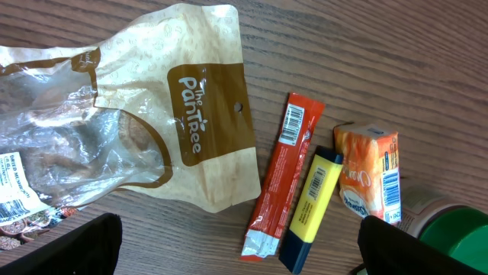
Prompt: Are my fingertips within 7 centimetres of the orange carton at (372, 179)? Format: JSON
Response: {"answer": false}

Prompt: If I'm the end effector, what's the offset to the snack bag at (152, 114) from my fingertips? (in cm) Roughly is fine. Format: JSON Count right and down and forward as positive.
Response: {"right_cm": -6, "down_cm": -1, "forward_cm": 9}

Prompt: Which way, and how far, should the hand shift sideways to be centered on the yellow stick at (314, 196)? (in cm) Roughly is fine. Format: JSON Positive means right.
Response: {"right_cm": 6}

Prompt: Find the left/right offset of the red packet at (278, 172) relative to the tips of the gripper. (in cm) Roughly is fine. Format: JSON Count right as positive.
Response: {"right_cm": 3}

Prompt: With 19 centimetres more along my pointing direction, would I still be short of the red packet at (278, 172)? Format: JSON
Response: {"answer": false}

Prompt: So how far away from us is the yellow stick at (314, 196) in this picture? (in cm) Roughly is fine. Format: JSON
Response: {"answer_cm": 21}

